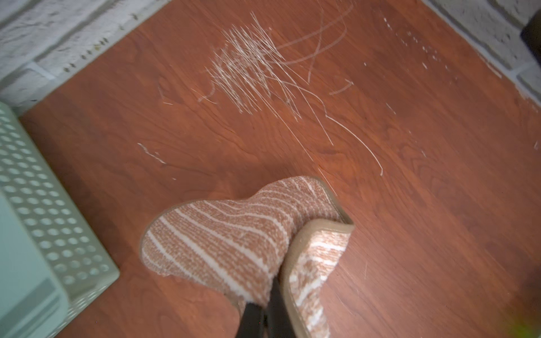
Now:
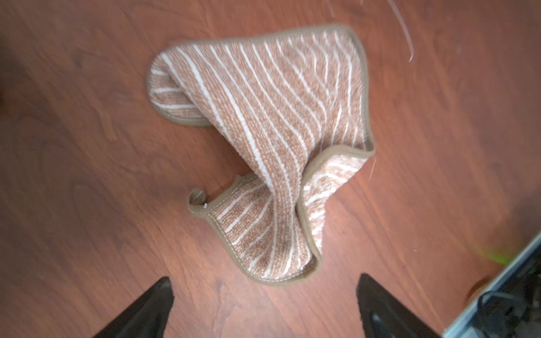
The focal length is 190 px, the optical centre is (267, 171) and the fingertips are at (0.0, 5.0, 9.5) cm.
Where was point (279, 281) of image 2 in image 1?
out of view
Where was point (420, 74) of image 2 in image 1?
[393, 183]
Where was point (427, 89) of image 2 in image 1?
[401, 193]
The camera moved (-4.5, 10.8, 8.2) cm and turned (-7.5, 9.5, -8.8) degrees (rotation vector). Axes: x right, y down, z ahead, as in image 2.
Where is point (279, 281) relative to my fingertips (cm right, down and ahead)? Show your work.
Match in image 1: out of view, so can't triangulate
Depth: about 18.0 cm
Right of the camera: about 1.2 cm
Down from the camera: about 9.8 cm
Offset = (right, down, depth) - fingertips = (1.2, 9.8, 18.0) - (0.0, 5.0, 9.5) = (1.2, 4.8, 8.5) cm
Is that point where the fingertips would close? no
